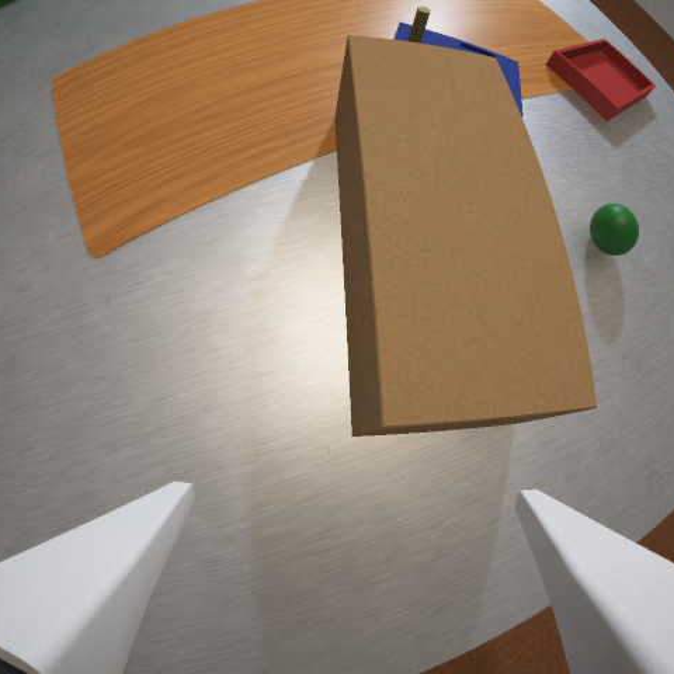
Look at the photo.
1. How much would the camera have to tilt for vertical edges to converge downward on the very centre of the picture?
17°.
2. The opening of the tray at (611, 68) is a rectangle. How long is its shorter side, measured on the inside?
86 mm.
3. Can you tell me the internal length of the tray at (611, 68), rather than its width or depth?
151 mm.
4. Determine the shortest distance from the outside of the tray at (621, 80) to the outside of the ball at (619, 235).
163 mm.
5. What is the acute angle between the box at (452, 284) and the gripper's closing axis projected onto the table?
86°.
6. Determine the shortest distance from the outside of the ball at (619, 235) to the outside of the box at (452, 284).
93 mm.
